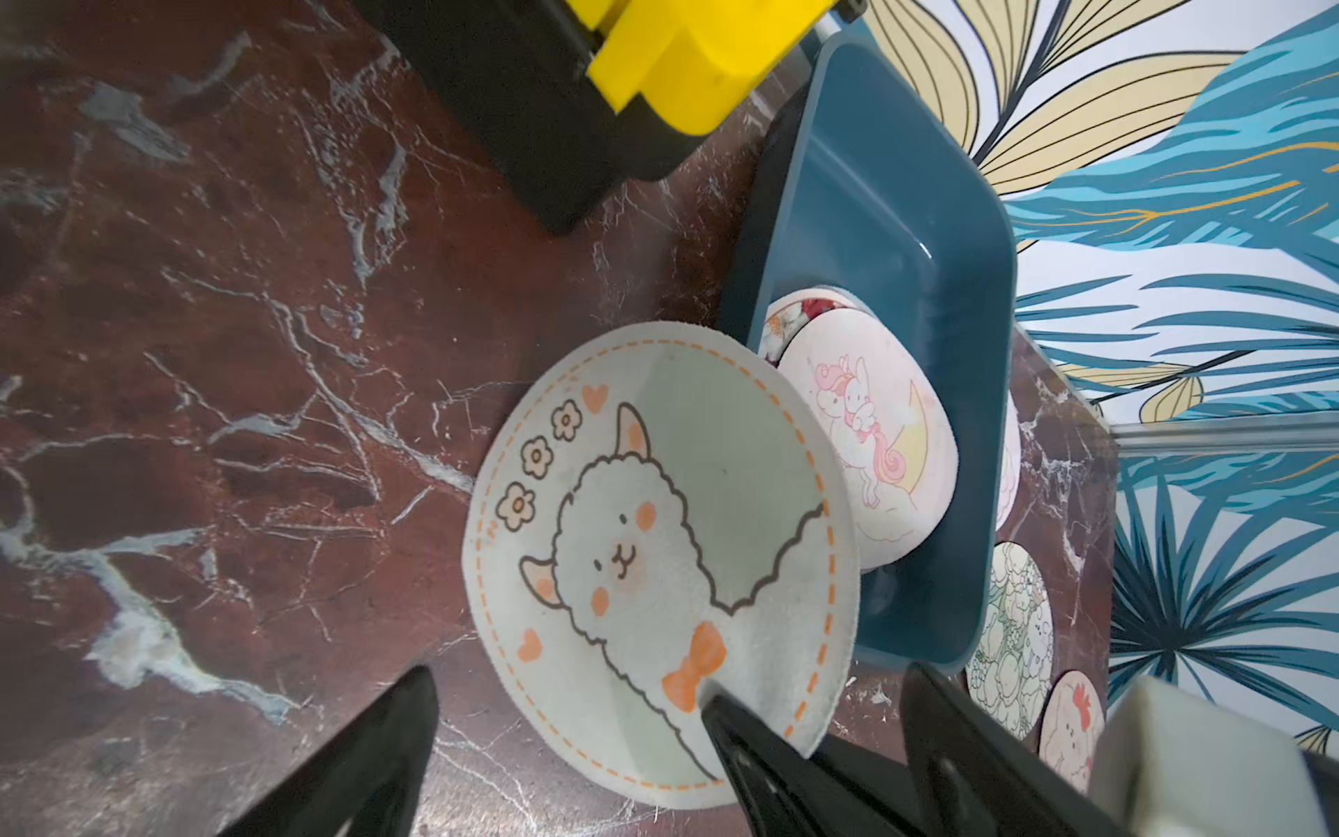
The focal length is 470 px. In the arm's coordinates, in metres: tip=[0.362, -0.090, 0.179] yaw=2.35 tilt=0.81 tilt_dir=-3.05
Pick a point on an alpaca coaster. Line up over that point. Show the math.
Alpaca coaster: at (653, 521)
Where the gripper would land: (492, 569)
Gap right in the picture ≈ 0.039 m
Gap up in the picture ≈ 0.023 m
Picture right, in the arm's axes = (cos(yaw), sin(yaw)) = (cos(2.35), sin(2.35)) = (-0.703, 0.711)
Picture up, in the arm's axes = (-sin(yaw), cos(yaw)) = (-0.711, -0.703)
Move = gap right * picture right + gap up * picture up = 0.039 * (-0.703, 0.711) + 0.023 * (-0.711, -0.703) = (-0.044, 0.012) m
Target = tip + move = (0.362, -0.090) + (-0.044, 0.012) = (0.318, -0.078) m
Length of the move = sqrt((-0.044)^2 + 0.012^2) = 0.046 m
Lined up before moving (within 0.02 m)? 0.046 >= 0.02, so no
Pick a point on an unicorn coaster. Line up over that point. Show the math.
Unicorn coaster: at (871, 434)
Where the gripper would land: (492, 569)
Gap right in the picture ≈ 0.260 m
Gap up in the picture ≈ 0.068 m
Picture right, in the arm's axes = (cos(yaw), sin(yaw)) = (cos(2.35), sin(2.35)) = (-0.703, 0.711)
Picture up, in the arm's axes = (-sin(yaw), cos(yaw)) = (-0.711, -0.703)
Move = gap right * picture right + gap up * picture up = 0.260 * (-0.703, 0.711) + 0.068 * (-0.711, -0.703) = (-0.231, 0.137) m
Target = tip + move = (0.362, -0.090) + (-0.231, 0.137) = (0.131, 0.047) m
Length of the move = sqrt((-0.231)^2 + 0.137^2) = 0.269 m
Lined up before moving (within 0.02 m)? 0.269 >= 0.02, so no
